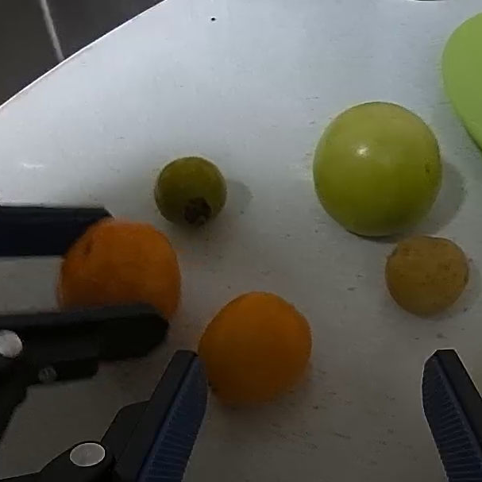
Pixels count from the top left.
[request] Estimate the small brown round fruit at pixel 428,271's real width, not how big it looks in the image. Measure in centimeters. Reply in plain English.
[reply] The small brown round fruit at pixel 428,271 has a width of 3 centimeters.
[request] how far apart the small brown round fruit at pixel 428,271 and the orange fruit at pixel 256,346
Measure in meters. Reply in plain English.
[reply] The direct distance between the small brown round fruit at pixel 428,271 and the orange fruit at pixel 256,346 works out to 0.06 meters.
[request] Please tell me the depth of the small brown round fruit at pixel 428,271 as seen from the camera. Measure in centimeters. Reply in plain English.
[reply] In this image, the depth of the small brown round fruit at pixel 428,271 is roughly 15 centimeters.
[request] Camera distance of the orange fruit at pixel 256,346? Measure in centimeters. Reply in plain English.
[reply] From where the picture was taken, the orange fruit at pixel 256,346 is about 13 centimeters away.
